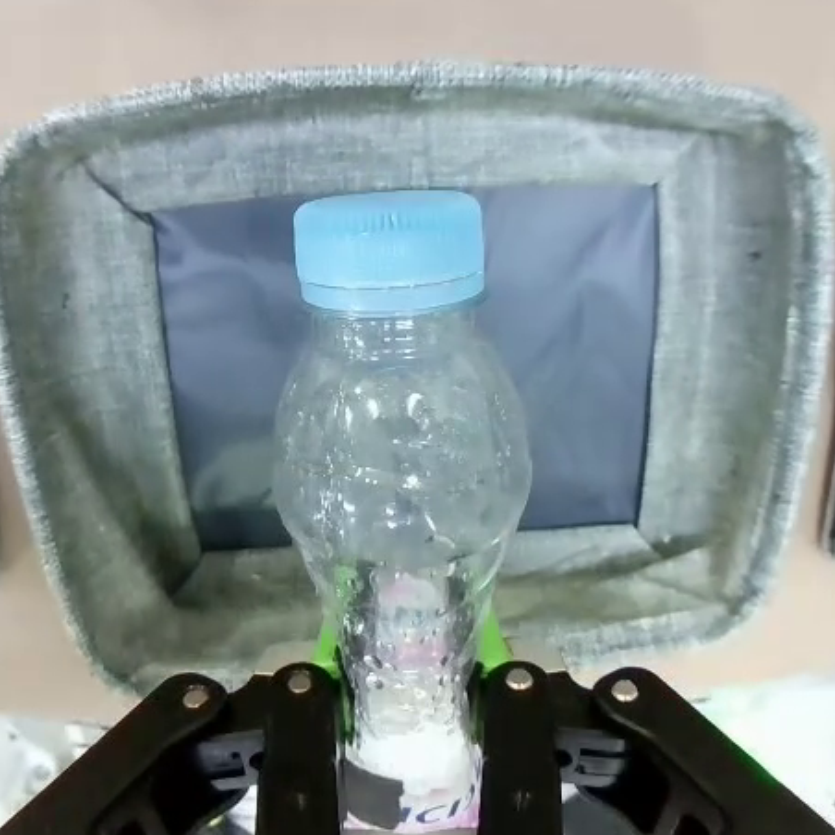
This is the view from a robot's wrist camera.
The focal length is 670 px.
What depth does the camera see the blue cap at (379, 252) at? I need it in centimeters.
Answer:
9.2
